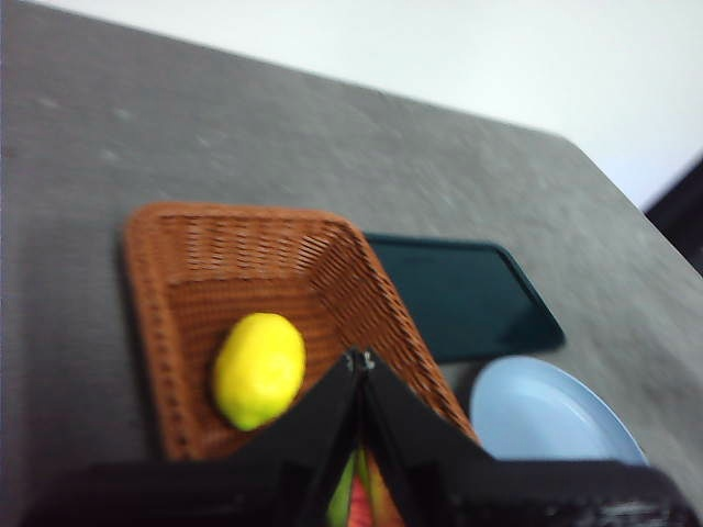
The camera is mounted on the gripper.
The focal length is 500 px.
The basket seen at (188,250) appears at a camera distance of 15 inches.
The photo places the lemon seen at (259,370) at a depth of 12 inches.
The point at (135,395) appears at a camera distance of 13 inches.
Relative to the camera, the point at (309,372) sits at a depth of 15 inches.
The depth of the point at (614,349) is 24 inches.
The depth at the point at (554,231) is 31 inches.
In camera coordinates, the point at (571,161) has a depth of 41 inches.
